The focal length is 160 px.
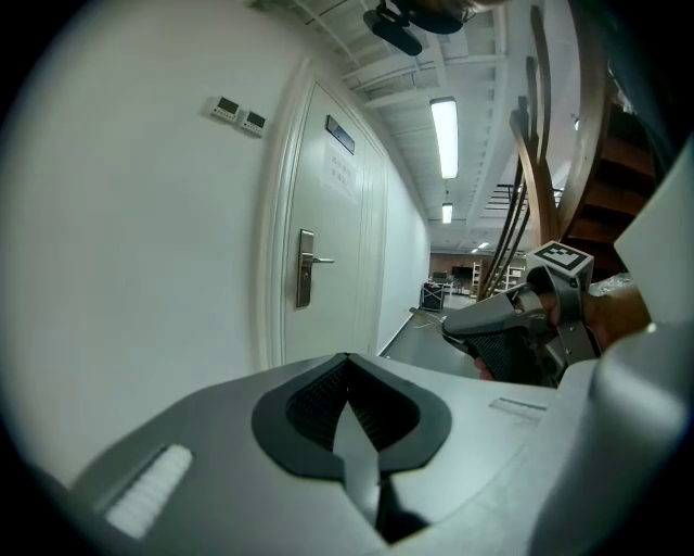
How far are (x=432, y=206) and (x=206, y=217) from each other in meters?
4.014

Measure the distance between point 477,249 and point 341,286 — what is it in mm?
4380

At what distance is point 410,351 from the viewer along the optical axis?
70.82 inches

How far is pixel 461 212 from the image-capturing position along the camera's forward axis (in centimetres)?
320.0

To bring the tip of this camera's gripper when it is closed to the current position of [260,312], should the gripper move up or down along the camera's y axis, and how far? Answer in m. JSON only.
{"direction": "down", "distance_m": 0.073}

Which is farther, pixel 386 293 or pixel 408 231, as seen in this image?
pixel 408 231

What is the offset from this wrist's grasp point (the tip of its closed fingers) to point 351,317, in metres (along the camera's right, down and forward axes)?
(0.022, 0.222, 0.941)

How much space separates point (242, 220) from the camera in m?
0.434

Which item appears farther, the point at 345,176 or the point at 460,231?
the point at 460,231

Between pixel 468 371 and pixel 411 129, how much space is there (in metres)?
2.617

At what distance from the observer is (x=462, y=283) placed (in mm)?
3745

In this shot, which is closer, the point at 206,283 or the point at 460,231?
the point at 206,283

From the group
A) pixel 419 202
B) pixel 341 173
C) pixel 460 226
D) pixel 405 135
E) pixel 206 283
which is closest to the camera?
pixel 206 283

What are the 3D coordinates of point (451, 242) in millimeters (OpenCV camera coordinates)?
(2720, -855, 3821)

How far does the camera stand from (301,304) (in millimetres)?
680

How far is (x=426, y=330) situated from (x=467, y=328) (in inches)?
104.37

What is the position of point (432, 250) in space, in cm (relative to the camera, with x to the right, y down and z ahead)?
(231.2, -68.7, 415.6)

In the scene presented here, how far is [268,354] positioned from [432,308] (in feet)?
12.191

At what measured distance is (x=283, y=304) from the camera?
60.5 cm

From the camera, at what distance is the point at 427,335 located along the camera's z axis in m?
2.237

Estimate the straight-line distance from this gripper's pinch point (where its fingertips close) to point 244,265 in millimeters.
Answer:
483

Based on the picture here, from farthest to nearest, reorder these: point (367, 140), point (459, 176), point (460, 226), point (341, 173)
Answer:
point (460, 226)
point (459, 176)
point (367, 140)
point (341, 173)

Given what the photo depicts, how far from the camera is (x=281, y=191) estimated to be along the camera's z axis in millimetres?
530

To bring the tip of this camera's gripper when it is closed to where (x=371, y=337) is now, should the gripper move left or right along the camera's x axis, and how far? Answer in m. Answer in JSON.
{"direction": "right", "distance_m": 0.202}

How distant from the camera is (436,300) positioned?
11.311 ft

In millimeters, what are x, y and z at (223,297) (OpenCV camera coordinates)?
(-357, 62, 408)

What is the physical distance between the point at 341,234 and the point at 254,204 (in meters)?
0.489
